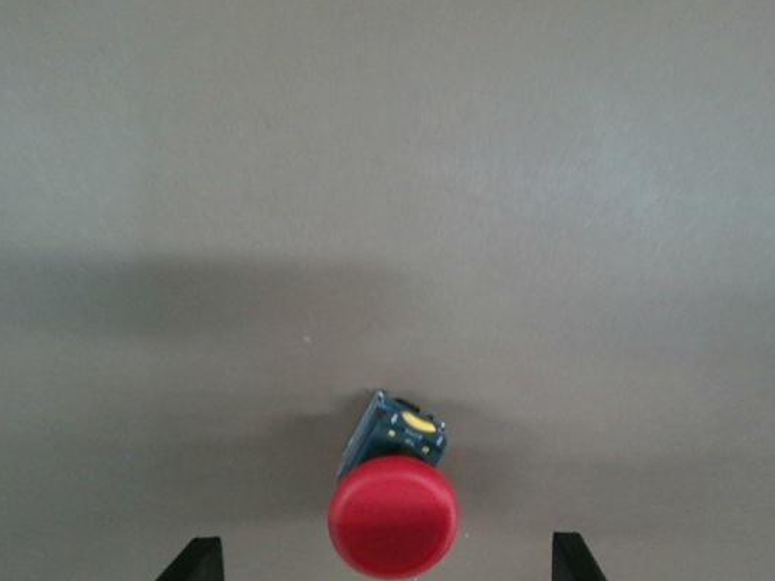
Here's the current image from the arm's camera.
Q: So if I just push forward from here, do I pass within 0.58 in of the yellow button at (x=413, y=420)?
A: no
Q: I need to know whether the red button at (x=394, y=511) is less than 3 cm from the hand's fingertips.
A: yes
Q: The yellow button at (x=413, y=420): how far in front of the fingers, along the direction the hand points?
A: approx. 3.4 cm
